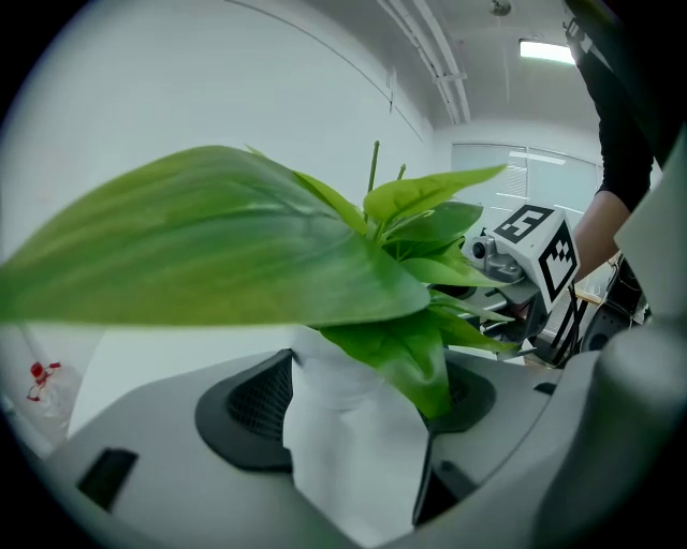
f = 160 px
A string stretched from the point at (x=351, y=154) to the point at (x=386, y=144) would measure 478 mm.
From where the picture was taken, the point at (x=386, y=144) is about 1102 mm away.
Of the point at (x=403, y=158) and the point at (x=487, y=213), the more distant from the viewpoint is the point at (x=487, y=213).
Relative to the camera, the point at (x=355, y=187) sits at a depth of 1003 mm.
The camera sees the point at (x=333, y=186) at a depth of 881 mm.
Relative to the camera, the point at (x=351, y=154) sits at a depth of 898 mm.
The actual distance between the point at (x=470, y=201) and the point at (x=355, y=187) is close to 1720 mm.
